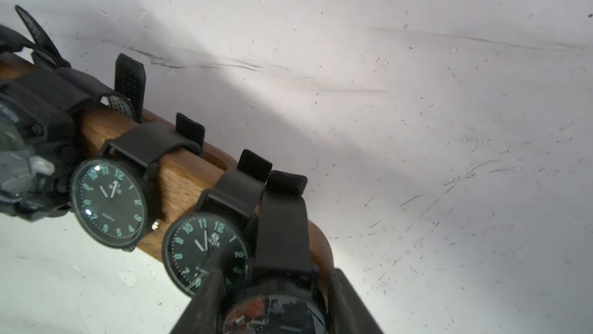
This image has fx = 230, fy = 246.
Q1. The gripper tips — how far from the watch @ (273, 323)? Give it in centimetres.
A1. 1.5

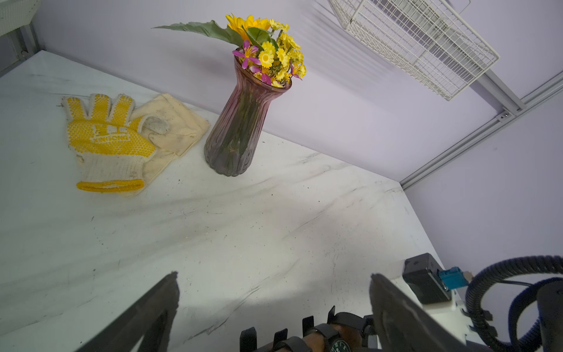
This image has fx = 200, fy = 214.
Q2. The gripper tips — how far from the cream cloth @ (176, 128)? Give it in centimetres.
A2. 41.8

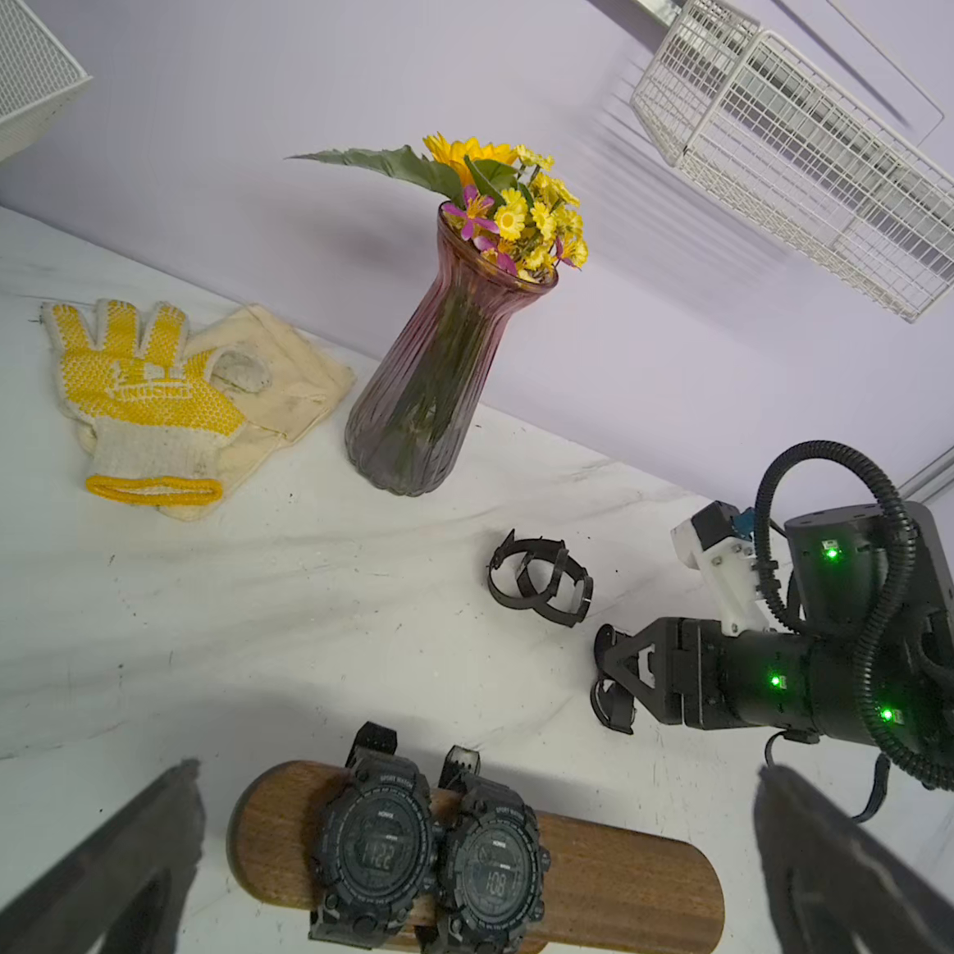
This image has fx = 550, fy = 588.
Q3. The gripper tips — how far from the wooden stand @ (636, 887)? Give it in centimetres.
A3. 24.7

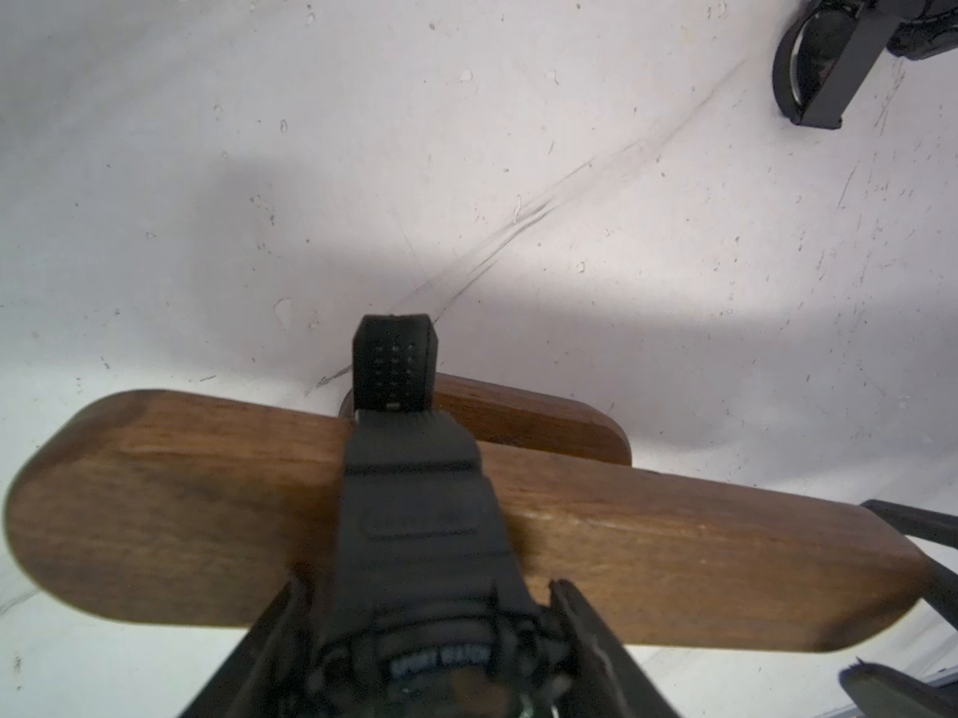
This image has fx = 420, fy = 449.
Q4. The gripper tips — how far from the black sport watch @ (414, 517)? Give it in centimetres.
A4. 3.4

